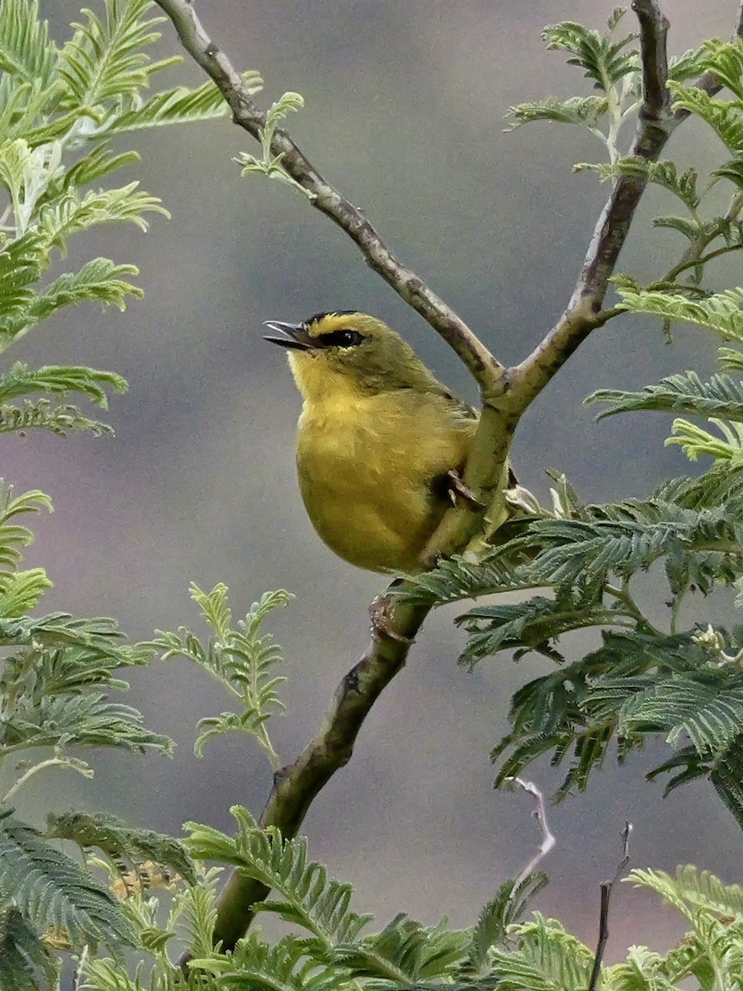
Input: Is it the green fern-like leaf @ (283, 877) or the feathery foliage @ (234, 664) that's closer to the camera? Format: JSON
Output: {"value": "green fern-like leaf"}
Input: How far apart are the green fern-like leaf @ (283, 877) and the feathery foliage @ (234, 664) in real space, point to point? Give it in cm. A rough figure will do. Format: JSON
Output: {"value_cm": 10}
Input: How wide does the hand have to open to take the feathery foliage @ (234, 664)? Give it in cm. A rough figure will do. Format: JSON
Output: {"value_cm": 3}
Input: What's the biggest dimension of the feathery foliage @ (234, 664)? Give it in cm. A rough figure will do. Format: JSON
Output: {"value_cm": 5}
